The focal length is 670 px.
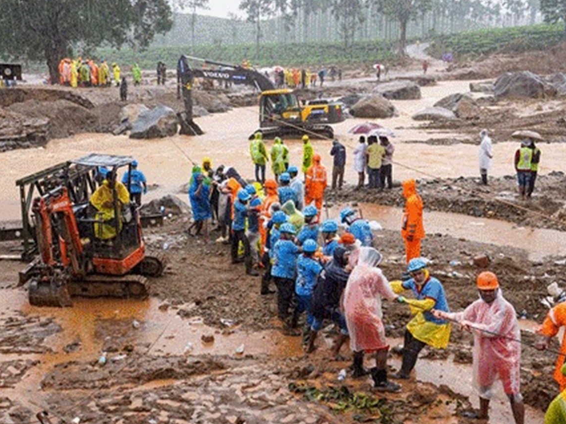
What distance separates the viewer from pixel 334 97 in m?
46.4

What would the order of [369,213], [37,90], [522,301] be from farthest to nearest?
1. [37,90]
2. [369,213]
3. [522,301]

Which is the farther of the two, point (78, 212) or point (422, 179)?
point (422, 179)

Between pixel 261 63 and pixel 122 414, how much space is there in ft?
248

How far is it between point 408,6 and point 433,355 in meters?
72.5

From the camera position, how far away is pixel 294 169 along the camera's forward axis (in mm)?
12971

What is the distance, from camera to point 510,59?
205ft

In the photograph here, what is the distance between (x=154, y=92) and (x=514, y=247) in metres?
28.7

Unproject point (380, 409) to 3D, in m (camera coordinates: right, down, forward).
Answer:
(0.90, 1.83, 6.16)

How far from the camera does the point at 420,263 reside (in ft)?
21.4

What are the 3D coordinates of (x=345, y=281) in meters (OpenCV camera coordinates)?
(0.67, 0.75, 7.19)

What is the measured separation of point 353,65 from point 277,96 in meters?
46.2

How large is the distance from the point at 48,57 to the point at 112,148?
16.8m

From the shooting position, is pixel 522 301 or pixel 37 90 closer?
pixel 522 301

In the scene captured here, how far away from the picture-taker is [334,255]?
730 centimetres

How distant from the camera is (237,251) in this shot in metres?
11.5

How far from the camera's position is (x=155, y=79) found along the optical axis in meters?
52.4

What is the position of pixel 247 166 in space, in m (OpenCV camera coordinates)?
(-1.18, -1.52, 22.57)

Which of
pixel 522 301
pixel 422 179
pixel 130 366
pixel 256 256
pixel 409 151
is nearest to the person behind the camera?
pixel 130 366

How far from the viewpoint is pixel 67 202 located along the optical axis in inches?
366

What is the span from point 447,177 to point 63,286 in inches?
514

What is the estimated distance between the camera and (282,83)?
4794cm

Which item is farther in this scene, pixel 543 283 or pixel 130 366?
pixel 543 283
